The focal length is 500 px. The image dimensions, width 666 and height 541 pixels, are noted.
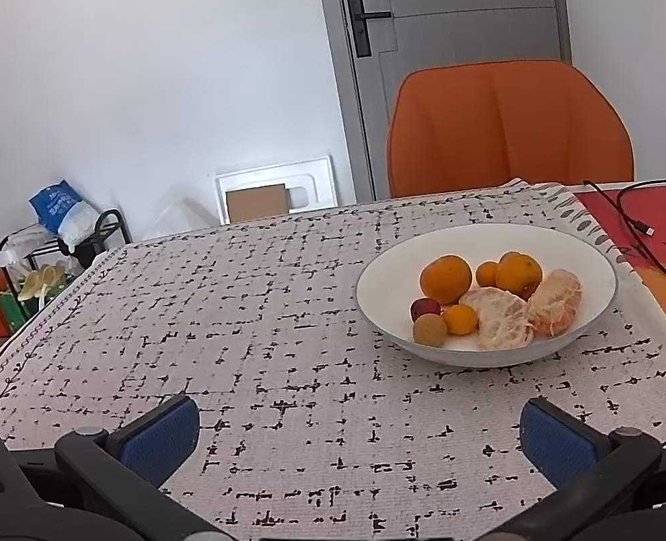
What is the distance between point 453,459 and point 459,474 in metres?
0.012

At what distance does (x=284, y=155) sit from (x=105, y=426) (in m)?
1.638

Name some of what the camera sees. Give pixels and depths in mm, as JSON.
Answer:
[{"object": "white bowl", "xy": [599, 267], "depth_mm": 363}, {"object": "patterned tablecloth", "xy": [276, 334], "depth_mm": 433}, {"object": "orange chair", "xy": [508, 129], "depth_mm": 902}, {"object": "brownish round fruit", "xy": [430, 331], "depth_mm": 353}]

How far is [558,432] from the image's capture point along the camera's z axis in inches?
3.95

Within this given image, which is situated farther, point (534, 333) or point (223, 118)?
point (223, 118)

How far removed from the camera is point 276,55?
1.731m

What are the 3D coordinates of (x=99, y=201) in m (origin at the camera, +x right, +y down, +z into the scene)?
(-1.027, -0.305, 2.034)

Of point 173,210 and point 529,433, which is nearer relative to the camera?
point 529,433

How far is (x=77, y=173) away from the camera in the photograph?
1981 mm

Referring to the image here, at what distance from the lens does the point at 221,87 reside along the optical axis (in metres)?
1.797

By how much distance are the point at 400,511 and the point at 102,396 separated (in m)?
0.276

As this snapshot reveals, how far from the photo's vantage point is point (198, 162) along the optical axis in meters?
1.930

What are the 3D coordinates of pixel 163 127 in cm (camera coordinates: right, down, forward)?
(-68.0, -57.2, 188.1)

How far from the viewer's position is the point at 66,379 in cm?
41.7

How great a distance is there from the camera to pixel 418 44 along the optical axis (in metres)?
1.663

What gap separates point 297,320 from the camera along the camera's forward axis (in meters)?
0.449

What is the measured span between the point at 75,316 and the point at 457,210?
0.485m

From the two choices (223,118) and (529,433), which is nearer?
(529,433)
